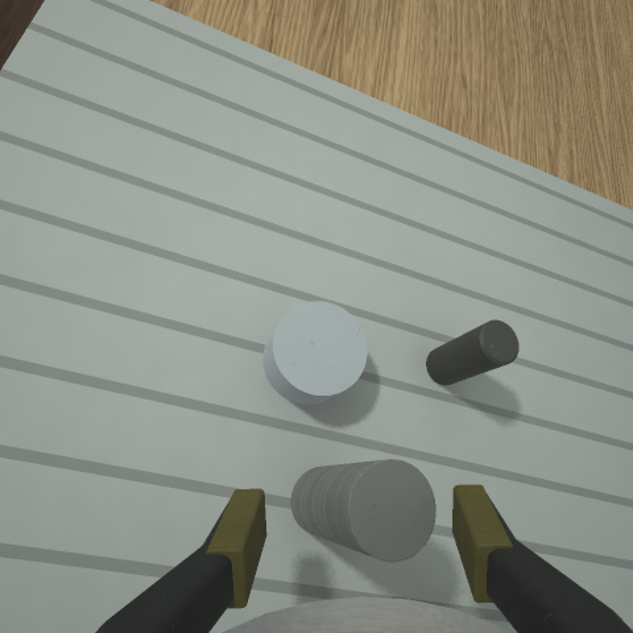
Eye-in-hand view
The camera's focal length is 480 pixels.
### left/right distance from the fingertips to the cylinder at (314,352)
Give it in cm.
Left by 1.8 cm.

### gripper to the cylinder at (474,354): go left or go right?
Right.

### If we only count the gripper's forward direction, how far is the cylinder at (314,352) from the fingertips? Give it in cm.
6.4 cm.

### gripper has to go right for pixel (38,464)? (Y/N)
N.

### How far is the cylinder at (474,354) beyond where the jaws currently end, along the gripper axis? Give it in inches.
2.7 in.

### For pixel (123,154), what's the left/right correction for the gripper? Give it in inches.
Left by 4.3 in.

